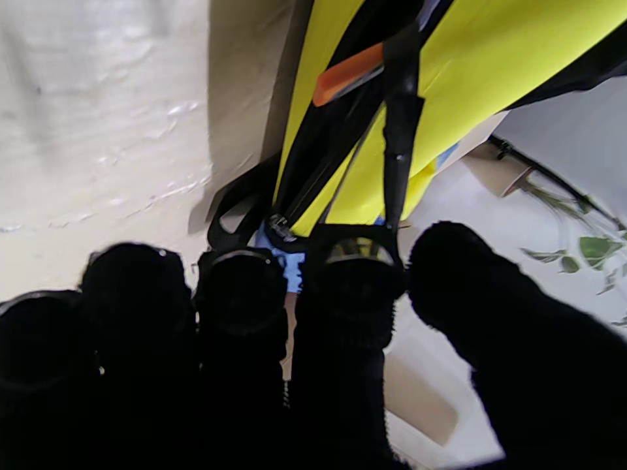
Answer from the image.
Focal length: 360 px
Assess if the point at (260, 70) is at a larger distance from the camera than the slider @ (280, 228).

Nope

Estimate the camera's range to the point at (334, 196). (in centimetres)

Roughly 19.1 centimetres

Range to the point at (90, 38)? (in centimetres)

Roughly 10.2 centimetres

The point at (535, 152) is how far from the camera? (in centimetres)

Roughly 104.6 centimetres

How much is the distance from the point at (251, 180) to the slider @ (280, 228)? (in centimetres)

Roughly 4.4 centimetres

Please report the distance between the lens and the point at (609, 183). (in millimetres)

Roughly 993 millimetres

